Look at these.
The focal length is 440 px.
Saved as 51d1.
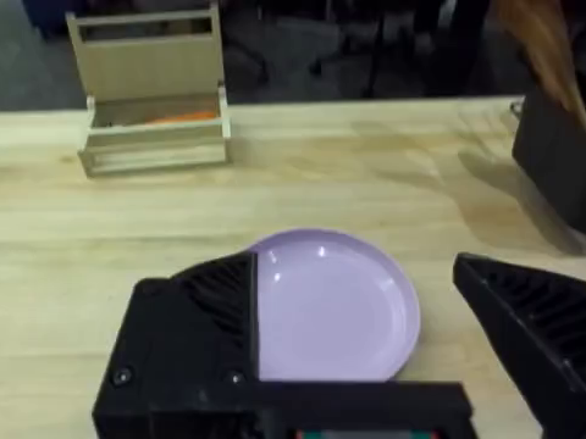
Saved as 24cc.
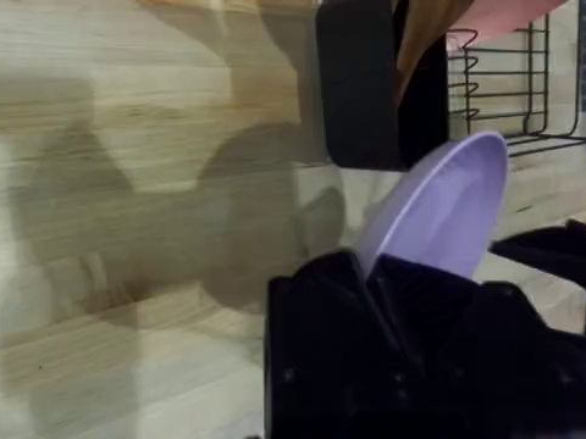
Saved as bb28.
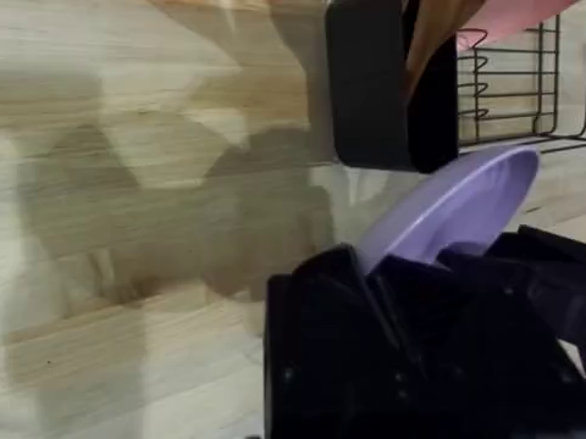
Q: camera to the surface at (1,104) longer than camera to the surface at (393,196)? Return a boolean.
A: false
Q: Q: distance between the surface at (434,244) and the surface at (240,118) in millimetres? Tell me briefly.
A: Roughly 204 millimeters.
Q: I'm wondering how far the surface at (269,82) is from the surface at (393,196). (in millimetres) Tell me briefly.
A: Roughly 201 millimeters in a straight line.
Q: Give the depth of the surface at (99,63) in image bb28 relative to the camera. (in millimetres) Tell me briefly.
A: 311 millimeters.
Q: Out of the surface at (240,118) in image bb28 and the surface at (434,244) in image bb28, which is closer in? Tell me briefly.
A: It looks like the surface at (434,244) in image bb28 is nearer.
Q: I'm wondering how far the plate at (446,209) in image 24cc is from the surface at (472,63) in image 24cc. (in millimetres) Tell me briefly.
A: I'd say 389 millimeters.
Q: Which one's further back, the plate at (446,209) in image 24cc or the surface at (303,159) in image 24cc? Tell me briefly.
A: My answer is the surface at (303,159) in image 24cc.
